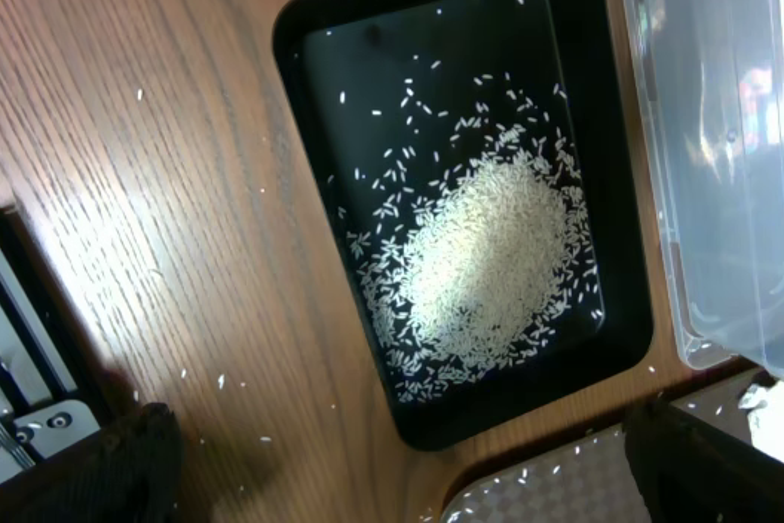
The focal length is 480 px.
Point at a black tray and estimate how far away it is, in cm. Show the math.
Pixel: (354, 33)
Edge pixels: (334, 233), (623, 139)
Span in pixels = √((623 - 334)² + (233 - 139)²) = 304 px
True span ≈ 18.9 cm
Depth = focal length × true span / span in pixels = 480 × 18.9 / 304 = 29.8 cm
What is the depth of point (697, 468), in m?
0.07
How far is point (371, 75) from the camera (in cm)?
28.5
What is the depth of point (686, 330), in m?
0.38
